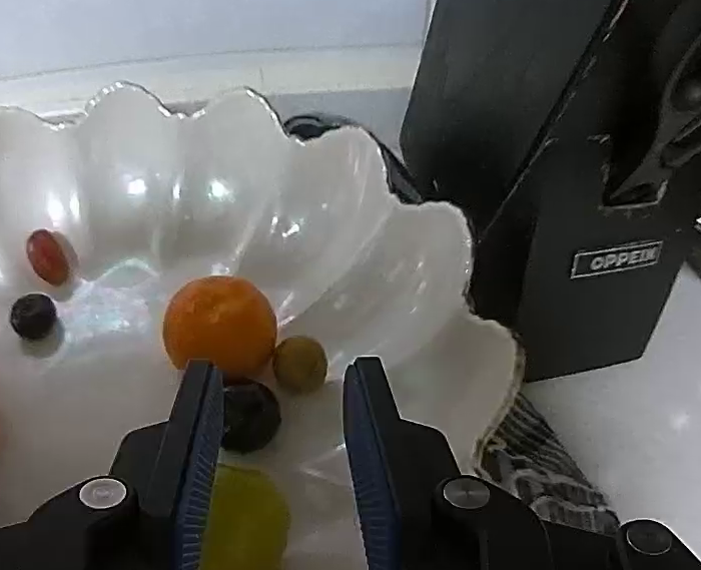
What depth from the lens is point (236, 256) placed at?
278 millimetres

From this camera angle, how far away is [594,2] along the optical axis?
13.6 centimetres

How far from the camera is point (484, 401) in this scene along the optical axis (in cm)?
18.5

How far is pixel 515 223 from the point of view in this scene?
0.210 m

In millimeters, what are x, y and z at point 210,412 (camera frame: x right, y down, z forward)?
(-24, 23, 107)

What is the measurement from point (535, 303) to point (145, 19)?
0.243 metres

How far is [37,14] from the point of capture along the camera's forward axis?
27.7cm

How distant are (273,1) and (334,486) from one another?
24.4 centimetres

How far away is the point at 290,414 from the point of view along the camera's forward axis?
0.234 meters

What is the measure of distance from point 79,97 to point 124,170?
0.073 metres

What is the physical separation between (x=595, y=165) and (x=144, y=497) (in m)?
0.170

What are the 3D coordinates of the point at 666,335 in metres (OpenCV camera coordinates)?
(0.160, 0.029, 0.284)

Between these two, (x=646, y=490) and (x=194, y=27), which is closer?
(x=646, y=490)

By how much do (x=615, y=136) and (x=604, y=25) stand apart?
5.4 cm

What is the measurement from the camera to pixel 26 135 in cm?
26.1

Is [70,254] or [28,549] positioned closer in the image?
[28,549]

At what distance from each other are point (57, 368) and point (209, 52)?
19.0cm

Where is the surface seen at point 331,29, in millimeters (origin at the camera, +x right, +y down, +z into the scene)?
(-9, -142, 324)

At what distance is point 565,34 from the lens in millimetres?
153

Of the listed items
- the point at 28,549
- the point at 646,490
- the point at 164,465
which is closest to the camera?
the point at 28,549

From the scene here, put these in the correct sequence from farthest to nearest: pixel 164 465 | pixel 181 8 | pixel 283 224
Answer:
pixel 181 8, pixel 283 224, pixel 164 465

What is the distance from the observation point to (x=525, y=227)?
20.7 cm

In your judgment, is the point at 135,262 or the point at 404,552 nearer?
the point at 404,552
